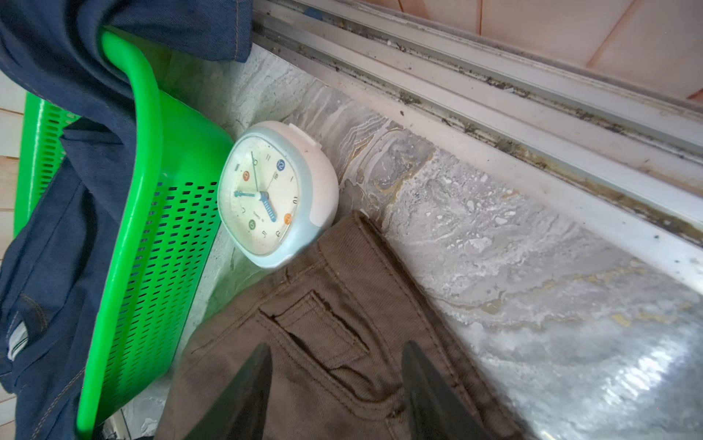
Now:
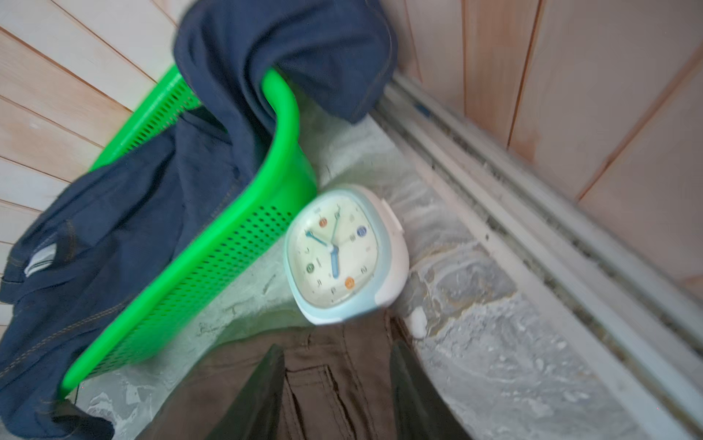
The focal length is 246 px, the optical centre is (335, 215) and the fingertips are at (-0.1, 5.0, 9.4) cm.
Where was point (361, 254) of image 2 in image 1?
[288, 187]
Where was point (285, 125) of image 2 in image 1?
[138, 86]
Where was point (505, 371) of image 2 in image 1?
[445, 227]
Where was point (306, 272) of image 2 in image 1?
[250, 230]
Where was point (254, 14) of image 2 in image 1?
out of view
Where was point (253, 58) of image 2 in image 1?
[77, 28]
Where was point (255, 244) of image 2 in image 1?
[196, 228]
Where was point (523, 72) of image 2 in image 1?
out of view
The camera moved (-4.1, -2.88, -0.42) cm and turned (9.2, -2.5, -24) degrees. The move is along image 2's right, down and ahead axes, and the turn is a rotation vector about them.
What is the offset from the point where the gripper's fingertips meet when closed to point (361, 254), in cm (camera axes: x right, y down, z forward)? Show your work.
Match in image 1: (288, 187)
Lens distortion: small
Without the rotation = (288, 187) rotated by (-9.2, 2.5, 24) degrees = (306, 211)
Disparity in x = 306 − 361 = -55 px
Pixels from centre = 306 − 335 = -29 px
Depth = (focal length × move right − pixels from centre × move ahead) ÷ disparity = (246 × (-4.1) − (-29) × (-0.42)) ÷ (-55) = (-1008.6 − 12.18) ÷ (-55) = -1020.78 ÷ (-55) = 18.6 cm
Right of the camera ≈ 2.0 cm
Down from the camera ≈ 2.7 cm
Offset = (right, down, depth) − fingertips = (2.0, 2.7, 18.6) − (-0.1, 5.0, 9.4) = (2.1, -2.3, 9.2) cm
Between the fingers? no
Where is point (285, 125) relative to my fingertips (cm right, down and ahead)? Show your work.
Match in image 1: (138, 86)
Lens distortion: small
Without the rotation = (138, 86) rotated by (-9.2, 2.5, 24) degrees = (224, 77)
Disparity in x = 224 − 285 = -61 px
Pixels from centre = 224 − 335 = -111 px
Depth = (focal length × move right − pixels from centre × move ahead) ÷ disparity = (246 × (-4.1) − (-111) × (-0.42)) ÷ (-61) = (-1008.6 − 46.62) ÷ (-61) = -1055.22 ÷ (-61) = 17.3 cm
Right of the camera ≈ -3.5 cm
Down from the camera ≈ -6.0 cm
Offset = (right, down, depth) − fingertips = (-3.5, -6.0, 17.3) − (-0.1, 5.0, 9.4) = (-3.4, -11.0, 7.9) cm
Between the fingers? no
